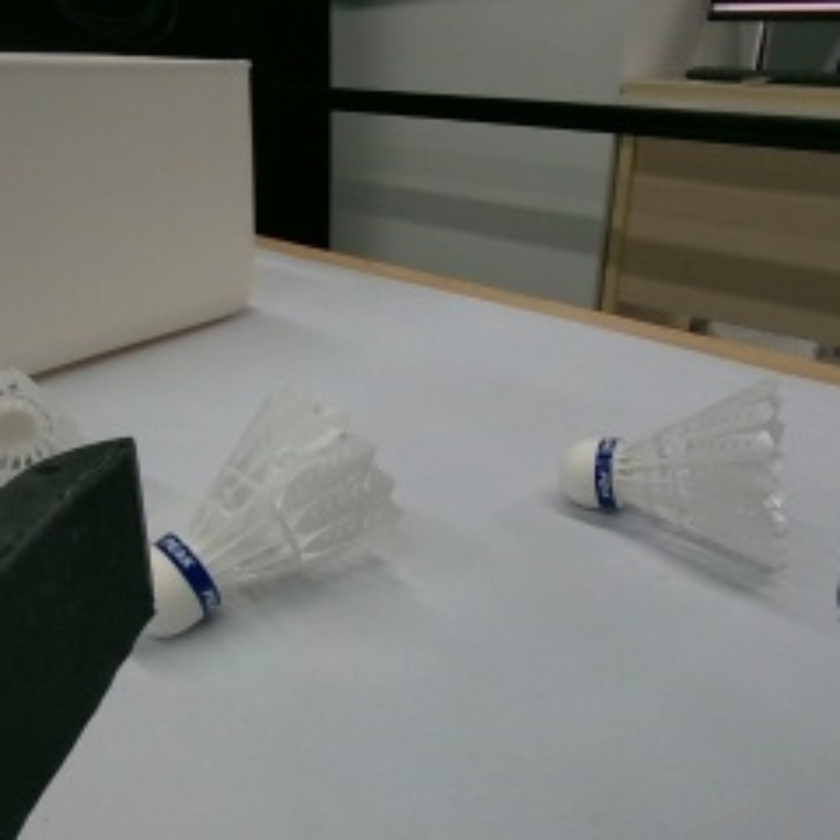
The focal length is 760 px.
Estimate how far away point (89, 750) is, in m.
0.180
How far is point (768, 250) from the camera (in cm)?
135.1
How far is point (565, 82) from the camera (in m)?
1.394
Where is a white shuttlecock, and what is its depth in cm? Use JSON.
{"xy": [698, 474], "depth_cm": 24.6}
